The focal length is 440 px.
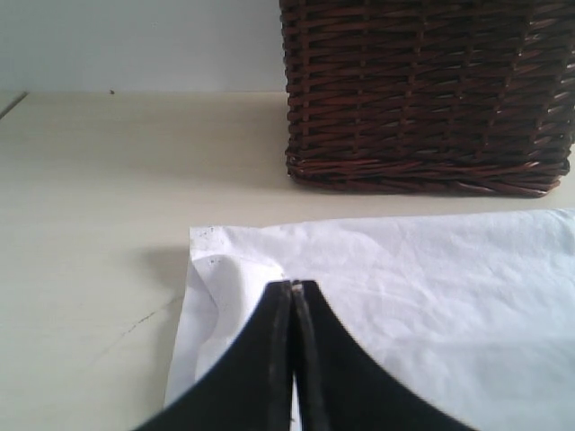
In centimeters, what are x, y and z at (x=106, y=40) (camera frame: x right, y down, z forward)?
(-24.7, -21.2, 61.3)

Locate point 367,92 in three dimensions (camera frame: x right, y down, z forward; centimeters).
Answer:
(7.1, -9.1, 39.0)

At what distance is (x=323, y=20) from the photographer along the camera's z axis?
358 millimetres

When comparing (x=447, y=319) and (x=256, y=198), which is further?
(x=256, y=198)

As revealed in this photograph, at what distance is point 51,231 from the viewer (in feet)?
1.32

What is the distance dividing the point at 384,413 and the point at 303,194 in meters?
0.39

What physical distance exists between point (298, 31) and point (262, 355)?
1.091ft

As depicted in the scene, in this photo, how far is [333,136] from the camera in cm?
42.1

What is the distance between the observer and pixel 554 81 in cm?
37.8

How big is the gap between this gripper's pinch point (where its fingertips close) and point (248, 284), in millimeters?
212

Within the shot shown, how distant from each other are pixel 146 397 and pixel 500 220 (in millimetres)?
302

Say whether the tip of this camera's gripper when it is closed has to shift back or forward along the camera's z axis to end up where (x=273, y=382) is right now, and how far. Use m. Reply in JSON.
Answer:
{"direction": "back", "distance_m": 0.049}

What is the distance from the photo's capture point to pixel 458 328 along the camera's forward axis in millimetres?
307

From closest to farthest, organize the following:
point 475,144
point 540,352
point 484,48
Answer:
point 540,352
point 484,48
point 475,144

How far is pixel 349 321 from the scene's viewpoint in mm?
315

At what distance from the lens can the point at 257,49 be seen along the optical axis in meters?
0.62

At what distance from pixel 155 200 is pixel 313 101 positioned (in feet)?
0.60

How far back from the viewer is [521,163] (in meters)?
0.43

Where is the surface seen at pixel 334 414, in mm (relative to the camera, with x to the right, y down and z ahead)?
(7, 30, 61)

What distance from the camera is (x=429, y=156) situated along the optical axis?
429 millimetres

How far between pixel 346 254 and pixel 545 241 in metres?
0.16

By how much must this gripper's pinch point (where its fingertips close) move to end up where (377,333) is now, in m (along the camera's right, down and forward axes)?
(0.062, 0.064, 0.188)

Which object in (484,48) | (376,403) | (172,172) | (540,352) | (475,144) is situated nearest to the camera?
(376,403)

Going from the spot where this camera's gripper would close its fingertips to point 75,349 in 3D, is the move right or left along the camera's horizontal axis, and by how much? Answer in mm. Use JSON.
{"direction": "left", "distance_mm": 145}

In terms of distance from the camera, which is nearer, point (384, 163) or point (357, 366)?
point (357, 366)

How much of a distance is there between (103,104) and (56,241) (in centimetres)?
29.5

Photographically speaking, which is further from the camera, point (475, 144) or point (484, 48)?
point (475, 144)
